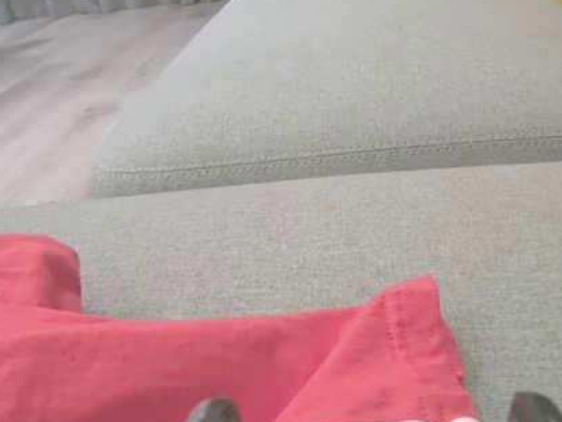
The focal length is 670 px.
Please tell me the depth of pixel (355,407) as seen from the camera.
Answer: 17.8 centimetres
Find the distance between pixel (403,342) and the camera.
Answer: 20.7 centimetres
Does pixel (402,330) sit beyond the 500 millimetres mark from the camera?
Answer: no
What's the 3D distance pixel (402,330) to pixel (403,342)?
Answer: 0.6 centimetres
